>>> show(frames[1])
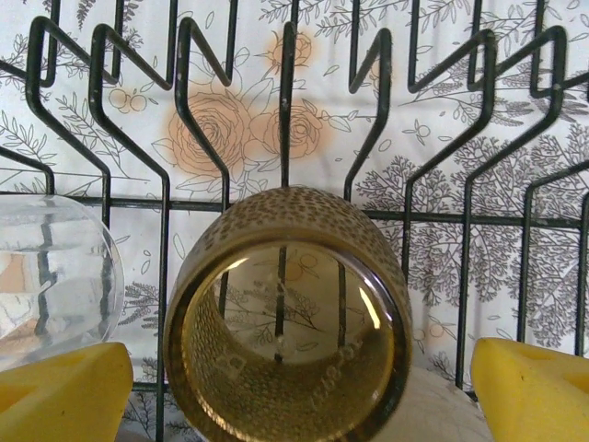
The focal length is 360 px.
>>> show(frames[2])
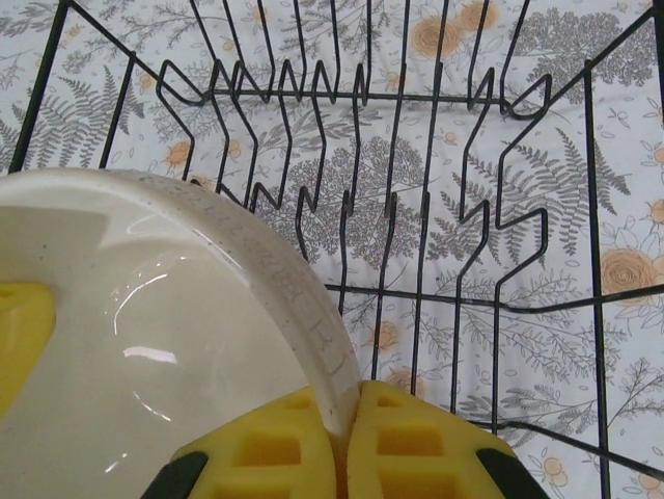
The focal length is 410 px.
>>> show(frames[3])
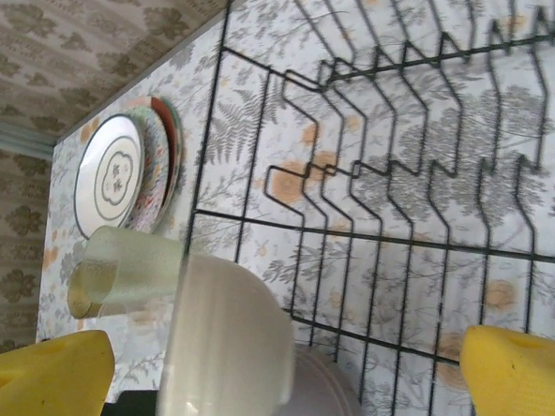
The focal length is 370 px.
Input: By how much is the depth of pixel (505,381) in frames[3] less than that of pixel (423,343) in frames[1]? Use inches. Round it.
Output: 4 inches.
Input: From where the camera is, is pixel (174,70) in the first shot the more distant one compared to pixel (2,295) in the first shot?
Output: Yes.
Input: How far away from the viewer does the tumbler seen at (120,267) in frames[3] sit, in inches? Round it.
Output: Approximately 14 inches.
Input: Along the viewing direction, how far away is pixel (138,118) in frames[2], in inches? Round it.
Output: Approximately 14 inches.
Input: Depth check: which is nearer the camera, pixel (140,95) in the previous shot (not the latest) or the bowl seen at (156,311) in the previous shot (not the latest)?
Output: The bowl seen at (156,311) in the previous shot (not the latest).
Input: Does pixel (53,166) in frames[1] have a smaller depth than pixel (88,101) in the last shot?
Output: Yes.
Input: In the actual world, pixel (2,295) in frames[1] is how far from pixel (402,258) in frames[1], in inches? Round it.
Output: Approximately 6 inches.
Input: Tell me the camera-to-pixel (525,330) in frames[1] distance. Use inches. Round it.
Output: Approximately 7 inches.
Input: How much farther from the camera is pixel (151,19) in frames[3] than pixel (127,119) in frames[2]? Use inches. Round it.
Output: 8 inches.
